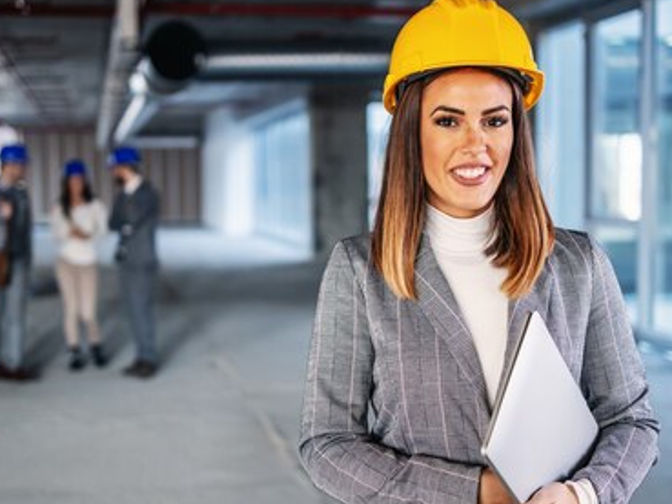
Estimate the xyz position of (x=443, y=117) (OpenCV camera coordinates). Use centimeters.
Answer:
(15, -19, 141)

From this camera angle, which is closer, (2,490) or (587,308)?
(587,308)

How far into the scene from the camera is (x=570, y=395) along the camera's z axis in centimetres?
135

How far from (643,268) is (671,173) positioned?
0.86m

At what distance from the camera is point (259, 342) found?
355 inches

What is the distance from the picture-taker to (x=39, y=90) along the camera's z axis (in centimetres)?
2186

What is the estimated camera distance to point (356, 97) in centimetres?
1854

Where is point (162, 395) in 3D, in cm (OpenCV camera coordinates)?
(-120, 100, 689)

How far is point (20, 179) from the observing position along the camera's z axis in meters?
7.60

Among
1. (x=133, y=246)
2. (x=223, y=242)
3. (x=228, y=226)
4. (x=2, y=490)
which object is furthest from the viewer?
(x=228, y=226)

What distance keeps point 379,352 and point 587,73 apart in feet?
29.3

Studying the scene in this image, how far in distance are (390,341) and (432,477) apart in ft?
0.64

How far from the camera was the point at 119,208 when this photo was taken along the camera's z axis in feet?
24.6

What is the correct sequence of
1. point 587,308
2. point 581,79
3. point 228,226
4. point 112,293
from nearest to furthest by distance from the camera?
point 587,308 < point 581,79 < point 112,293 < point 228,226

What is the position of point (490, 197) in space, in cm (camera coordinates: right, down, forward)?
(22, -8, 143)

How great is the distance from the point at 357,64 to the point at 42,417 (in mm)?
7037

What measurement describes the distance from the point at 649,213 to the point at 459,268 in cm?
785

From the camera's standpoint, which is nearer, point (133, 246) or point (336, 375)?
point (336, 375)

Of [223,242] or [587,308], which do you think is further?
[223,242]

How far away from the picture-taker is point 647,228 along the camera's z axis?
29.2 ft

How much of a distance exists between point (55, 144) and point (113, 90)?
19200 millimetres

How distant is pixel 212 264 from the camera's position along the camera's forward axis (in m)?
17.4

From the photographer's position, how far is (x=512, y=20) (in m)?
1.44
